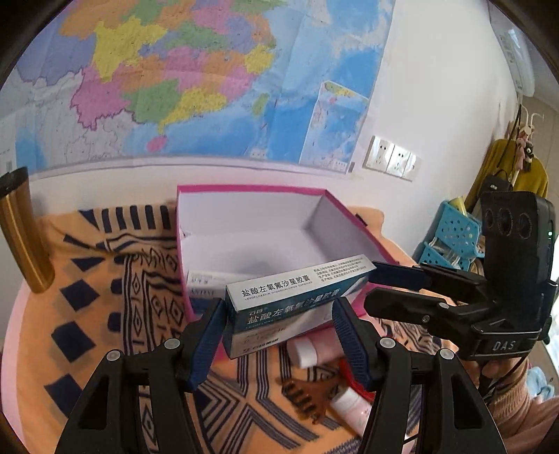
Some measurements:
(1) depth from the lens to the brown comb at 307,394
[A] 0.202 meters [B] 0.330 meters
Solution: [A]
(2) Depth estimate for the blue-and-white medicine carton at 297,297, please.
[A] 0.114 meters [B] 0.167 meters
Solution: [A]
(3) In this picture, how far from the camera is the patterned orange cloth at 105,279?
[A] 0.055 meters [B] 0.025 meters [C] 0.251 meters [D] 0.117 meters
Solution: [C]
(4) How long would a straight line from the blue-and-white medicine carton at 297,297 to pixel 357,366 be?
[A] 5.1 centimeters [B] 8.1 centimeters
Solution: [A]
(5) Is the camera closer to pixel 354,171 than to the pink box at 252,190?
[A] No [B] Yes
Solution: [A]
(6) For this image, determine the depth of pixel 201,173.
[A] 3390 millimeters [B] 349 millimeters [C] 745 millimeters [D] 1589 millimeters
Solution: [B]
